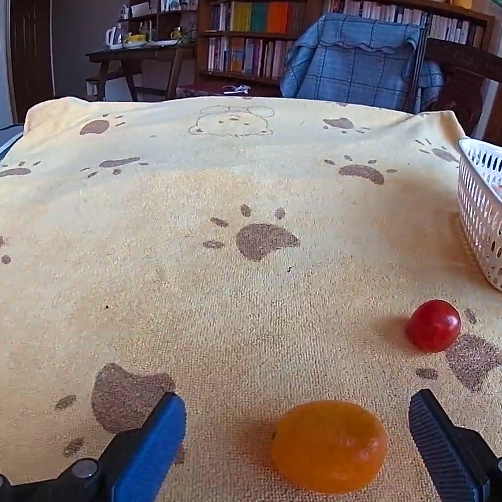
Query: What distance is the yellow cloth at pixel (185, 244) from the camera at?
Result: 23.2 centimetres.
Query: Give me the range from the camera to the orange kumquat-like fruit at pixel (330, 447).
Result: 11.8 centimetres.
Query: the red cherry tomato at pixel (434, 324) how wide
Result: 3.2 centimetres.
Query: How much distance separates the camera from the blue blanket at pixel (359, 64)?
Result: 112.2 centimetres.
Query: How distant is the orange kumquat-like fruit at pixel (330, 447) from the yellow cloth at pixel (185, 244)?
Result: 17.0 centimetres.
